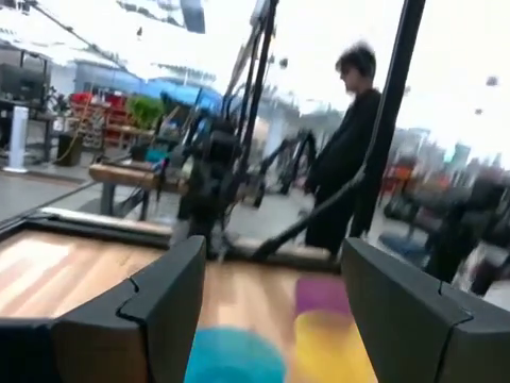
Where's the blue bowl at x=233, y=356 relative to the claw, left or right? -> left
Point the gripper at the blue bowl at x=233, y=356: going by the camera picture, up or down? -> down
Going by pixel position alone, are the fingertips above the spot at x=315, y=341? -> yes
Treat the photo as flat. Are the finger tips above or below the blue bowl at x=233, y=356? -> above
